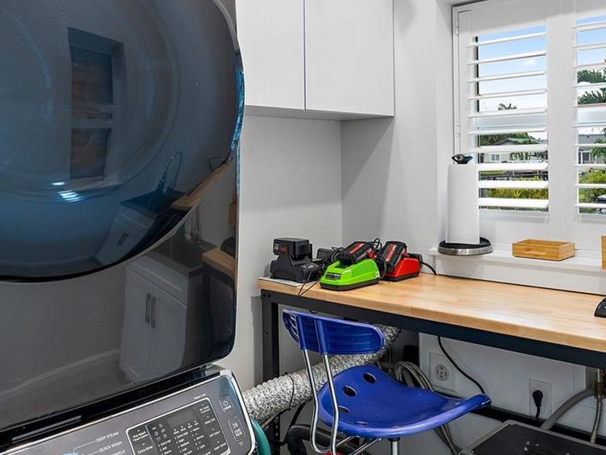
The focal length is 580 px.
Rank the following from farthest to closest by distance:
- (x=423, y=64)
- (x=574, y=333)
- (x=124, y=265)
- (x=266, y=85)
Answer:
(x=423, y=64) > (x=266, y=85) > (x=574, y=333) > (x=124, y=265)

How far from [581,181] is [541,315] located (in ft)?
2.12

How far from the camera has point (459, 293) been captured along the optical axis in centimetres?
201

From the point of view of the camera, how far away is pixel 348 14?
2.25 metres

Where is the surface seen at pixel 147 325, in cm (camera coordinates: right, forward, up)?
(-18, 77, -11)

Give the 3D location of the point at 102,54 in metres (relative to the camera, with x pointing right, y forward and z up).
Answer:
(-0.23, 0.71, 0.21)

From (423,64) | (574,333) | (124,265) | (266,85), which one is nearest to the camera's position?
(124,265)

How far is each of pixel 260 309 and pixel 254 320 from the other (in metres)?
0.05

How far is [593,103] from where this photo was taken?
1.96 meters

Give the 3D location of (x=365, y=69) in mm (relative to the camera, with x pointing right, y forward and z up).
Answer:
(261, 2323, 653)

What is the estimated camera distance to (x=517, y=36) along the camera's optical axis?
2164 mm

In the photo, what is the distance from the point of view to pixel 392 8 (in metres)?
2.43

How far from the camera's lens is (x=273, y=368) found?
91.8 inches

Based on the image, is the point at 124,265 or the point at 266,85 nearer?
the point at 124,265

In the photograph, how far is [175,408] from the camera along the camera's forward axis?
790 millimetres

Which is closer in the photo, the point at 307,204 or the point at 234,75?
the point at 234,75

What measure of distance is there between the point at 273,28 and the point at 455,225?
1011 mm

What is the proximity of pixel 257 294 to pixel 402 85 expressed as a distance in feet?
3.45

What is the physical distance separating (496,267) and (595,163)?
0.54 meters

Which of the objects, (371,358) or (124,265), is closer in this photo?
(124,265)

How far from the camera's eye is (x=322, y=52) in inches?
85.1

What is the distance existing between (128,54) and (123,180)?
0.15 m

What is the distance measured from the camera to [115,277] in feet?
2.46
